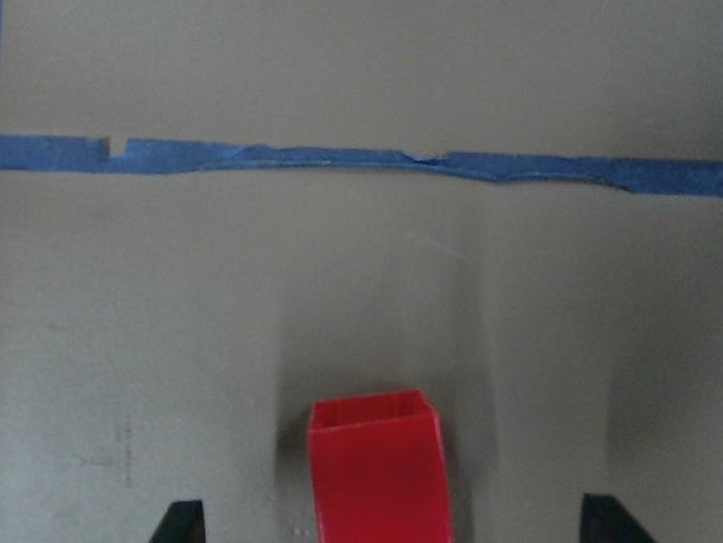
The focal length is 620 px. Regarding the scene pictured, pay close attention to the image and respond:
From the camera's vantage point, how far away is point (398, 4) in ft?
0.577

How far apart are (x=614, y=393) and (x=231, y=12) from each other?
0.152 metres

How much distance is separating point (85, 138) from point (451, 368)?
121 millimetres

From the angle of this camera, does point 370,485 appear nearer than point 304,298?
Yes

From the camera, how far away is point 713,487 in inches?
6.96

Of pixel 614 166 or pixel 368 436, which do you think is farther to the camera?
pixel 614 166

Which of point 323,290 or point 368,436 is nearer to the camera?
point 368,436

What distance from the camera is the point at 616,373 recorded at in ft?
0.578

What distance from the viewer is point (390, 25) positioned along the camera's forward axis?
17.6 centimetres

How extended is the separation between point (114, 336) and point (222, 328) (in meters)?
0.030

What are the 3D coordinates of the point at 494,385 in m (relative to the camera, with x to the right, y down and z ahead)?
(0.037, 0.032, 0.175)

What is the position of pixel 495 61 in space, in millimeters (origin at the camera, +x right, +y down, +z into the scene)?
(38, -59, 177)

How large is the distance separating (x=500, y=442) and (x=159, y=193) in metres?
0.119

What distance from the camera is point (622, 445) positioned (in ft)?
0.577

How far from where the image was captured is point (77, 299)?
170 mm

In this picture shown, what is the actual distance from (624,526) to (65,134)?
17.0 cm

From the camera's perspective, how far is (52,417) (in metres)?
0.169

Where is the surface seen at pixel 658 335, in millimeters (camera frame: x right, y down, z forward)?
(84, 18, 177)

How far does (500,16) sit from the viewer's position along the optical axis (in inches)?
6.97

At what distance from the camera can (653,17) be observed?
17.9 centimetres

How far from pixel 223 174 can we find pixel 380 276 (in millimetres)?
52
